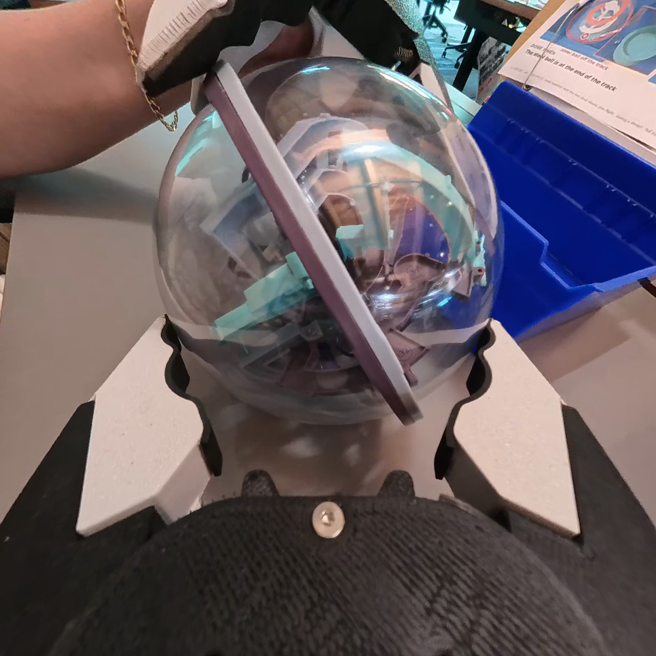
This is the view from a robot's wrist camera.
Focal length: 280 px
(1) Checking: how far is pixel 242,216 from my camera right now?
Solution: About 3 in
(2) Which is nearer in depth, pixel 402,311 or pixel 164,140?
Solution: Pixel 402,311
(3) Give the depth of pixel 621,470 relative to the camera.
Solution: About 8 in
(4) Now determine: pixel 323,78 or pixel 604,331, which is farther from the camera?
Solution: Pixel 604,331
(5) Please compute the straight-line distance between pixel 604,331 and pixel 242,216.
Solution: About 14 in
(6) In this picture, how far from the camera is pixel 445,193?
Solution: About 3 in
